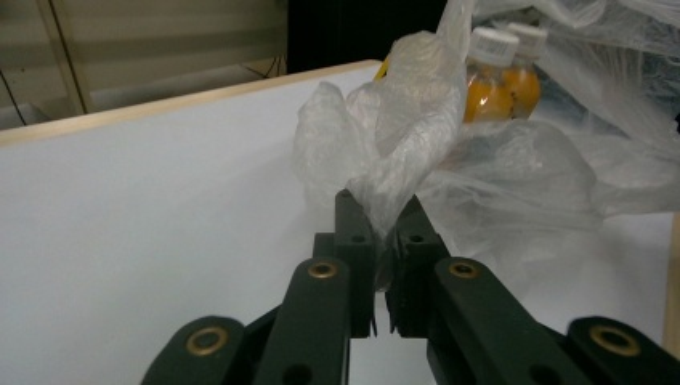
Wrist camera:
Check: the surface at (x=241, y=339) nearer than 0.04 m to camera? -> no
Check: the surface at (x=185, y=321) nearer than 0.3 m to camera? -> yes
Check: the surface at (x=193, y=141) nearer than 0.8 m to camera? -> yes
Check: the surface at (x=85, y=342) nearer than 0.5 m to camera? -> yes
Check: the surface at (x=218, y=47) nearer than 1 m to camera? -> no
